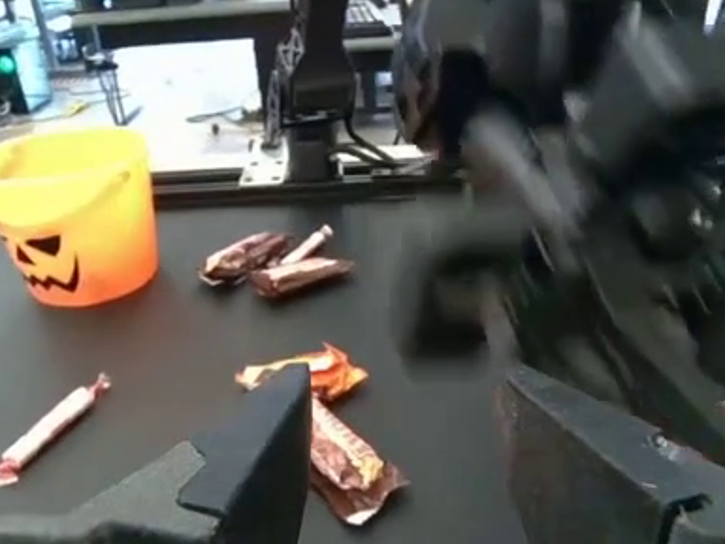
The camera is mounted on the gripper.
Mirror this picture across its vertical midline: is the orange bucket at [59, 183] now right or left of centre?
Right.
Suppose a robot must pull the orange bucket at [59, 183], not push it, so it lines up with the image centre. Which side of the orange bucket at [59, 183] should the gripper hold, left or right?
Right.
